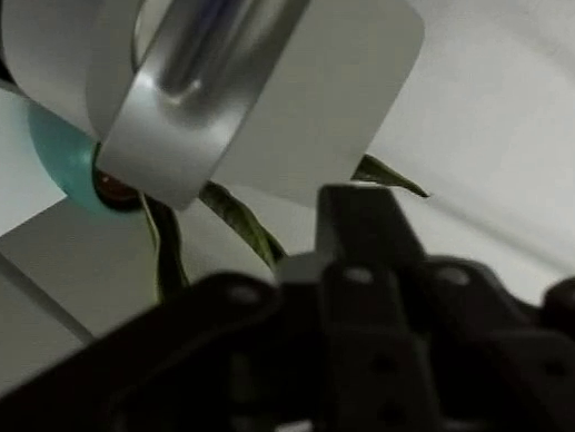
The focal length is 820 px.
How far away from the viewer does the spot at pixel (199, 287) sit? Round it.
Estimated at 12 cm.
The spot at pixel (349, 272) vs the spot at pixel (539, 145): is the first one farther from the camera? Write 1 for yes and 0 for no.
0
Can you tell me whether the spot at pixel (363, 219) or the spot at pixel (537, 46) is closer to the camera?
The spot at pixel (363, 219) is closer.
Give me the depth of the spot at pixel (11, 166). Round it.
That's 66 cm.
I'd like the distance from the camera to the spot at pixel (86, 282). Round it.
112 cm.
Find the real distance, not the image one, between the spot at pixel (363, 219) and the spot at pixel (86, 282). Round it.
Roughly 101 cm in a straight line.
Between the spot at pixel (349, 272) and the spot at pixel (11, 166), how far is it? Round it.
That's roughly 58 cm.
